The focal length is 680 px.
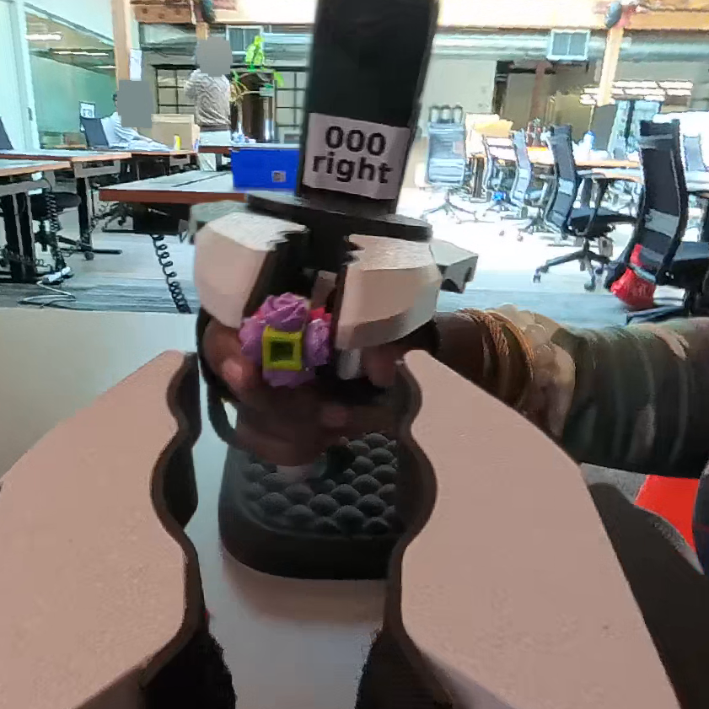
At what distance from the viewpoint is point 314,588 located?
0.289 m

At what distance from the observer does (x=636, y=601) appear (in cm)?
7.6

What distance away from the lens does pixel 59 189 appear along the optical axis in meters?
4.495

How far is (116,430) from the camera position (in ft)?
0.327

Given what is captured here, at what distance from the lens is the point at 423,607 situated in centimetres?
7.3

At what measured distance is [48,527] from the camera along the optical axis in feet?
0.266

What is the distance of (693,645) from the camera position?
7.1 centimetres

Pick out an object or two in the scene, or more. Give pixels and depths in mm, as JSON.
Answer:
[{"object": "table", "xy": [15, 345], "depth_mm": 622}]
